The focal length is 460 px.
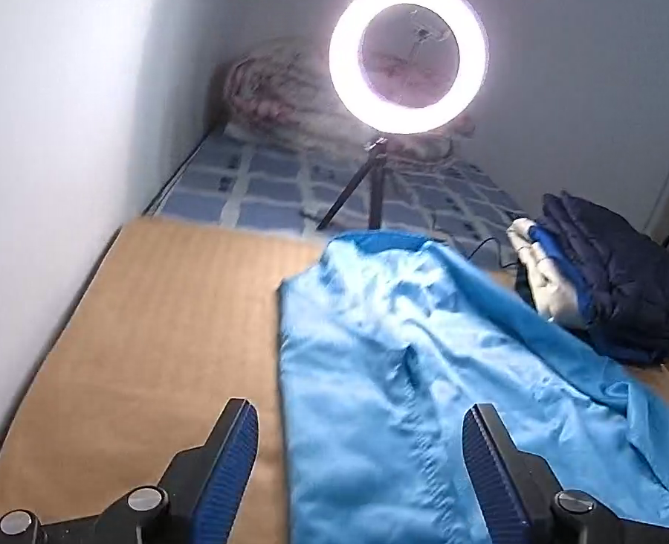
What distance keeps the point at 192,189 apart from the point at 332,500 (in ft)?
2.345

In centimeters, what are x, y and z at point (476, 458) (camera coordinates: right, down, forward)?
(3.4, 4.4, 9.9)

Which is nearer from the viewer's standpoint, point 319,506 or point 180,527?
point 180,527

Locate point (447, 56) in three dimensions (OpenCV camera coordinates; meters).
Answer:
(0.184, -0.361, 0.685)

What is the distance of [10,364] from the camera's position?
0.343 m

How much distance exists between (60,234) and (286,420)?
0.311 metres

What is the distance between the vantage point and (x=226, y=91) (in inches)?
45.62

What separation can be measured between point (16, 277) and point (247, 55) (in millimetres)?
976

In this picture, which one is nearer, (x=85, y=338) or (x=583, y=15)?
(x=85, y=338)

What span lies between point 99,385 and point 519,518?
430mm

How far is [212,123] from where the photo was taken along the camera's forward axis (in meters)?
1.250

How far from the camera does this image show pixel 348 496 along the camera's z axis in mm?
353

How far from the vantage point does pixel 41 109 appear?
325 millimetres

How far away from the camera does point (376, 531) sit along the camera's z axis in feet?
1.078

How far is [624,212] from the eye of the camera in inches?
81.17

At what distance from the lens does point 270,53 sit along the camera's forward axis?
113.1 cm

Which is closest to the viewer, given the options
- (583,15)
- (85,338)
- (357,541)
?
(357,541)

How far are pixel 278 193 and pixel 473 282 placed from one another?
1.557ft

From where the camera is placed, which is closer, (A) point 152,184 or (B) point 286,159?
(A) point 152,184

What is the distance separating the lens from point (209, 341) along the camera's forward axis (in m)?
0.497

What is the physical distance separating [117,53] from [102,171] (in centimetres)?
15.0

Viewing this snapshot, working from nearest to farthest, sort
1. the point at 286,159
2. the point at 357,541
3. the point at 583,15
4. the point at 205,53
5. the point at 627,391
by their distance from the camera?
the point at 357,541, the point at 627,391, the point at 205,53, the point at 286,159, the point at 583,15

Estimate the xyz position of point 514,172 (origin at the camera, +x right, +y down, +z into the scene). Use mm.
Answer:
(792, -451, 1891)
